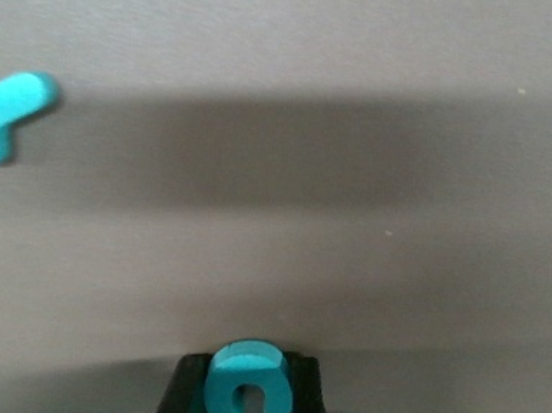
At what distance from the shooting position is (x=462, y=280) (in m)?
0.16

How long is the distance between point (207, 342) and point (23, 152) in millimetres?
71

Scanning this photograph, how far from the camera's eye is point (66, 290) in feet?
0.50

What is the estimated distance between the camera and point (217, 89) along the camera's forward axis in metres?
0.14

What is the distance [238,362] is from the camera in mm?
149

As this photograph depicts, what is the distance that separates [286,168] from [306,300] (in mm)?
39

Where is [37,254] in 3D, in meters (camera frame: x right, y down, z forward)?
(-0.064, 0.013, 0.149)

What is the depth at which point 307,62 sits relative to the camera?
0.14 metres

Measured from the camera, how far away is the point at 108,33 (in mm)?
135

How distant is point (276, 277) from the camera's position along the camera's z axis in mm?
156

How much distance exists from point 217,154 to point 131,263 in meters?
0.04

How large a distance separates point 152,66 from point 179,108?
0.01m

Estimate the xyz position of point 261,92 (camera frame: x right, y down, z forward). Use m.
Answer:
(-0.004, -0.029, 0.142)

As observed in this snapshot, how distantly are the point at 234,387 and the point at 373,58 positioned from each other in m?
0.10

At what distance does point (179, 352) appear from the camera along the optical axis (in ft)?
0.53

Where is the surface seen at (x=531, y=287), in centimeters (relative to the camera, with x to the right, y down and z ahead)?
(7.4, 2.4, 16.2)

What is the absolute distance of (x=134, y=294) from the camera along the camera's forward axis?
0.15 m

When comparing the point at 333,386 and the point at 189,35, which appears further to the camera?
the point at 333,386

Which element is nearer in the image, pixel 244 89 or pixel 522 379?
pixel 244 89

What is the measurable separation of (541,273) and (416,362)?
4.5 cm

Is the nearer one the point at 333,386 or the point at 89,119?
the point at 89,119
